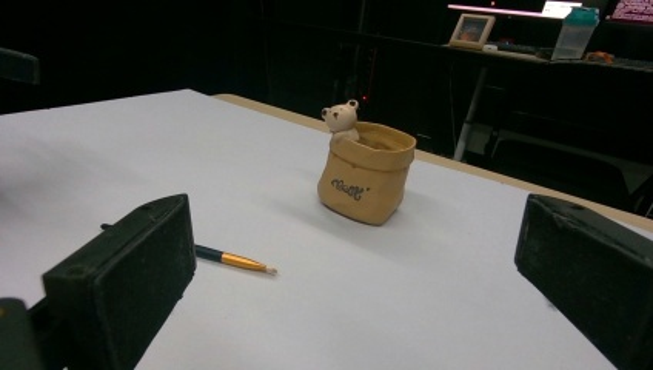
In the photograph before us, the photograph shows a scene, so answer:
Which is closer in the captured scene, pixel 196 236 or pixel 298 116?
pixel 196 236

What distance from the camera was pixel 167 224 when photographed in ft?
0.23

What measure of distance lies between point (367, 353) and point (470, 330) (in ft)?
0.24

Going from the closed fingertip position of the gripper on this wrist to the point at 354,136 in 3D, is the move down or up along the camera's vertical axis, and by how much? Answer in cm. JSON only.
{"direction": "up", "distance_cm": 4.9}

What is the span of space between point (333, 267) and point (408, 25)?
6.499ft

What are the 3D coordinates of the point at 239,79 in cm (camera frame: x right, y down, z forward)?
(-40.8, -49.6, 158.2)

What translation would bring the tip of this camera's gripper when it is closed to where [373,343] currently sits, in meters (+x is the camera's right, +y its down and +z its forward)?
(0.020, 0.091, 0.092)

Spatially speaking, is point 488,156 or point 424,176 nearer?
point 424,176

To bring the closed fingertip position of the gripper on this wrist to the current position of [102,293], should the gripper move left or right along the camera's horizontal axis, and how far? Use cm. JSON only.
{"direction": "left", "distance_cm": 4.4}

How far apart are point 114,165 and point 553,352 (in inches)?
16.87

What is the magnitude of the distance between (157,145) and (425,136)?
6.121ft

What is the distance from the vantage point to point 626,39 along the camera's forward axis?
1.38m

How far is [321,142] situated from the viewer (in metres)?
0.49

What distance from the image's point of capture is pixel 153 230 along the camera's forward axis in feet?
0.22

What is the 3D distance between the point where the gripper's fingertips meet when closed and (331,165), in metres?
0.20

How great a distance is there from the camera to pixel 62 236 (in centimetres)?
26.0

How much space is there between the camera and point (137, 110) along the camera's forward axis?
535 mm

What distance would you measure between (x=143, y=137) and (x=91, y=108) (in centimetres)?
15.8

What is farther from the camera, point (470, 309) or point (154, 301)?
point (470, 309)

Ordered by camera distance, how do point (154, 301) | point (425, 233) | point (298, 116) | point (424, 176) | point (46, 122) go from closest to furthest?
1. point (154, 301)
2. point (425, 233)
3. point (424, 176)
4. point (46, 122)
5. point (298, 116)

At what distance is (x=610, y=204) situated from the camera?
35.99 inches

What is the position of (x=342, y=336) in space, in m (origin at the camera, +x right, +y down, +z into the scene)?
(0.010, 0.094, 0.206)

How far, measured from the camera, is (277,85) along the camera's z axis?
5.714 feet

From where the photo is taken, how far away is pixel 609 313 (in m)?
0.06

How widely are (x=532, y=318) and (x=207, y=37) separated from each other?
1.67 meters

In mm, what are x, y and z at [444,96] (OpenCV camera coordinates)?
(683, -507, 1925)

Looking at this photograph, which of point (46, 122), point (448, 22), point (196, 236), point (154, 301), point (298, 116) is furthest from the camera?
point (448, 22)
